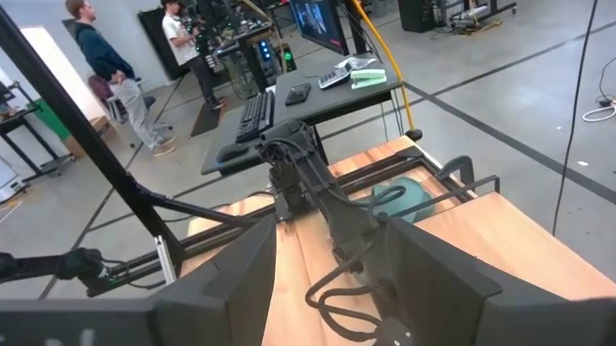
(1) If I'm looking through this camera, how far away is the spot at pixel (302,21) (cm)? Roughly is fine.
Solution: Looks like 129 centimetres.
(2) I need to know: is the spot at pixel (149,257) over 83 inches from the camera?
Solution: No
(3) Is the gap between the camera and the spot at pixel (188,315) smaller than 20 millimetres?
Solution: No
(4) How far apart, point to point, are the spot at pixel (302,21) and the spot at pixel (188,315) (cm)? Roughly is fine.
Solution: approx 139 centimetres
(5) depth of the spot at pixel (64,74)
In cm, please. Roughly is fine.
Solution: About 456 centimetres.
